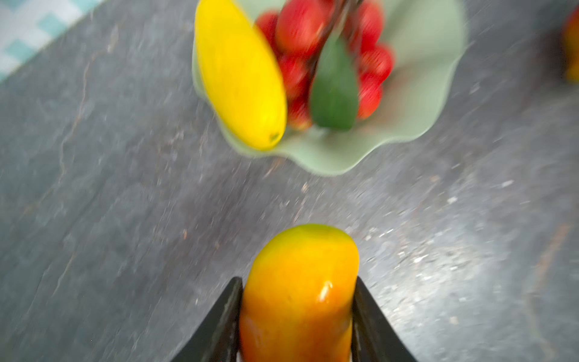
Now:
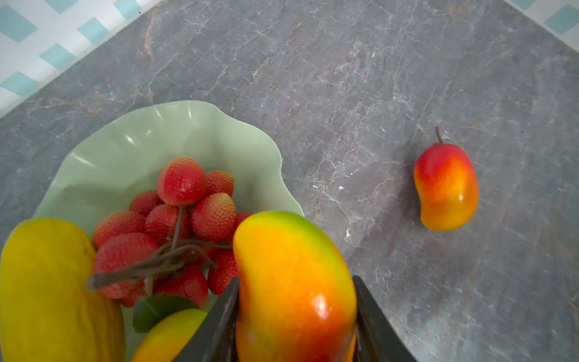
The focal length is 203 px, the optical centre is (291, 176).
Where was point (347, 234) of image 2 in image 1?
[471, 90]
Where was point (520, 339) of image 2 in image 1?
out of view
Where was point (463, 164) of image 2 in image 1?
out of view
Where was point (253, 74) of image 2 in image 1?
out of view
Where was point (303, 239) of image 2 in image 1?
moved
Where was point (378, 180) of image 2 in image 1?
[512, 41]
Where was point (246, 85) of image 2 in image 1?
out of view
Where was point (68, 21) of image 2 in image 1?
out of view
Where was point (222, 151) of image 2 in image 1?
out of view
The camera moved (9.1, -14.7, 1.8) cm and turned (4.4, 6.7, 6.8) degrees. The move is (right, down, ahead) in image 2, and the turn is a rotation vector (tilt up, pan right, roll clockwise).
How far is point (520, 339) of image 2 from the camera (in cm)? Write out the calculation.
Same point in image 1: out of view, so can't triangulate
Depth by eye: about 19.7 cm
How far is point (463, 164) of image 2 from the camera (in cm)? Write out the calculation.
Same point in image 1: out of view, so can't triangulate
Depth by eye: about 19.4 cm
